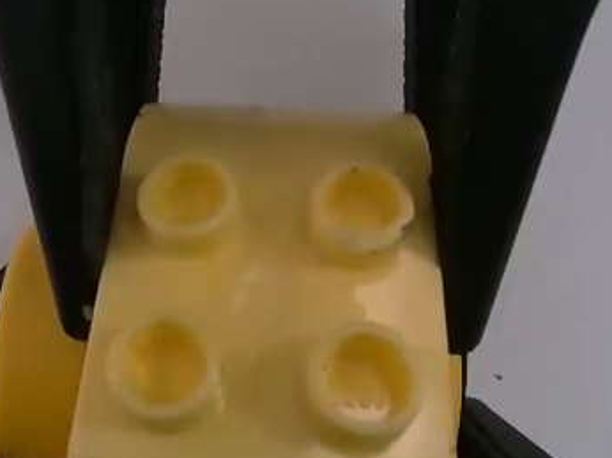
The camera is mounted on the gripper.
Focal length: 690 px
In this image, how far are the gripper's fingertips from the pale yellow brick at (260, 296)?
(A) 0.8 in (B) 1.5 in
B
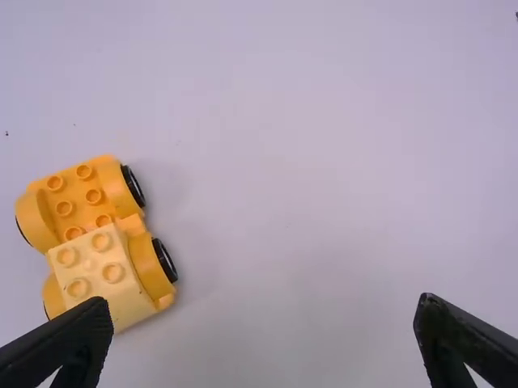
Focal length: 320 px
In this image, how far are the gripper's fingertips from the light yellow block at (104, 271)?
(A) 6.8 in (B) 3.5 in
B
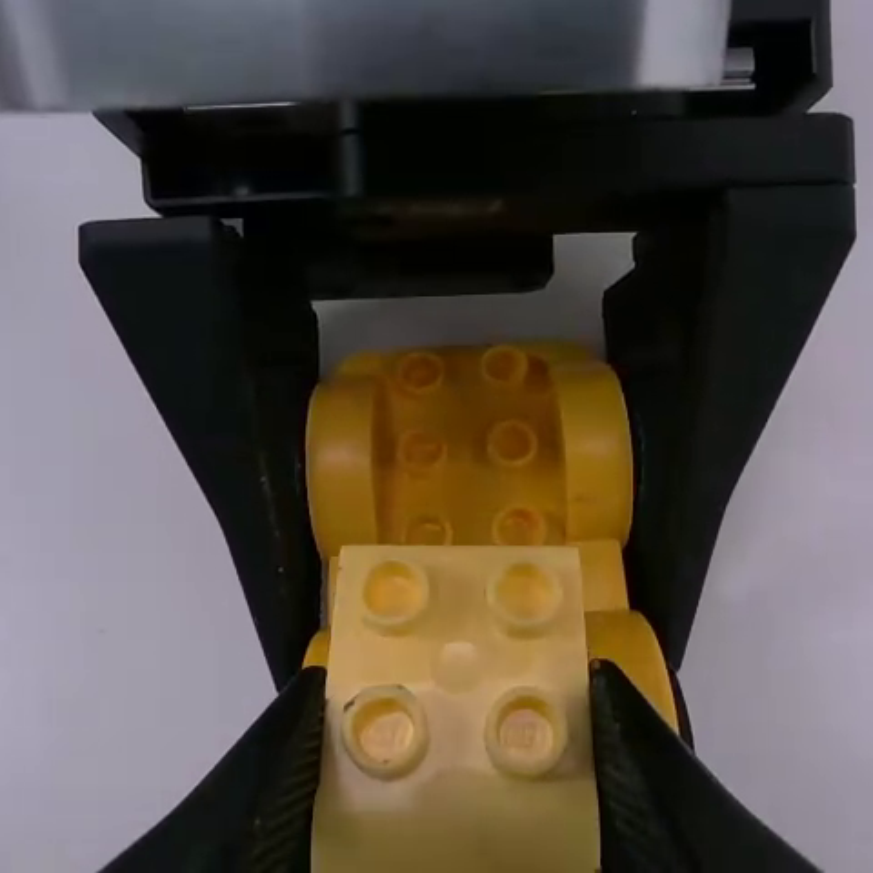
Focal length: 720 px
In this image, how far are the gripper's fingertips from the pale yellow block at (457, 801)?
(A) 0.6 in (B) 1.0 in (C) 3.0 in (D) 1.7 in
A
